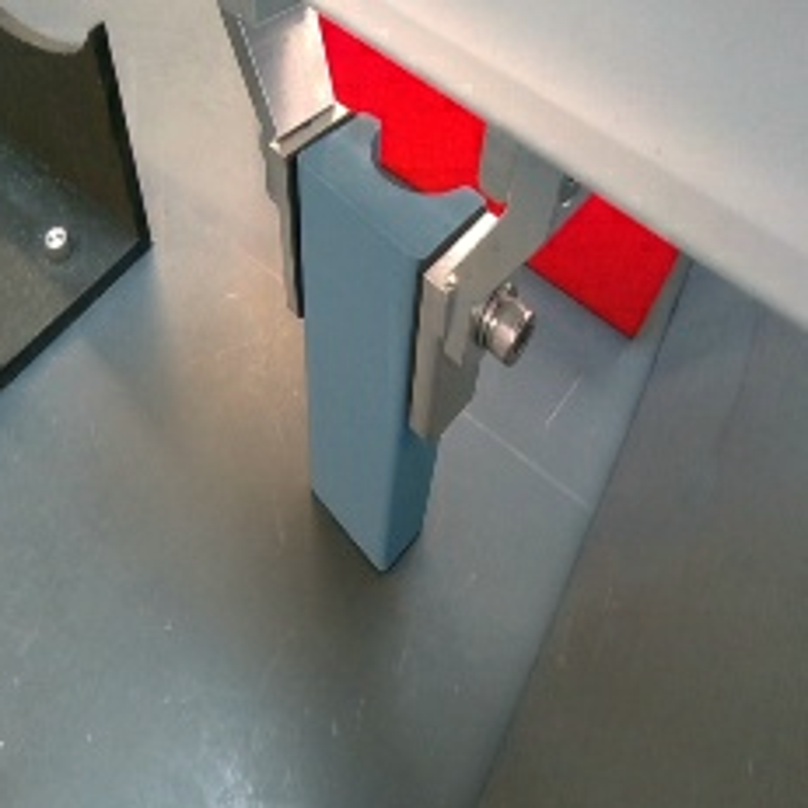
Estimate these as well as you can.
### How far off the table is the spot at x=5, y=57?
45 millimetres

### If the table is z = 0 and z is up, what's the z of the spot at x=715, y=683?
46 millimetres

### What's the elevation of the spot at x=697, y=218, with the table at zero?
136 millimetres

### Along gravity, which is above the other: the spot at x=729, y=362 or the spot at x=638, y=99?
the spot at x=638, y=99

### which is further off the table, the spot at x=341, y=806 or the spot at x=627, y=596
the spot at x=627, y=596

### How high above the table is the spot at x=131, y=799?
0 millimetres

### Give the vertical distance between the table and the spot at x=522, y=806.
18 millimetres

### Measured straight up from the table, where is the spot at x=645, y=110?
141 millimetres

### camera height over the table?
175 millimetres

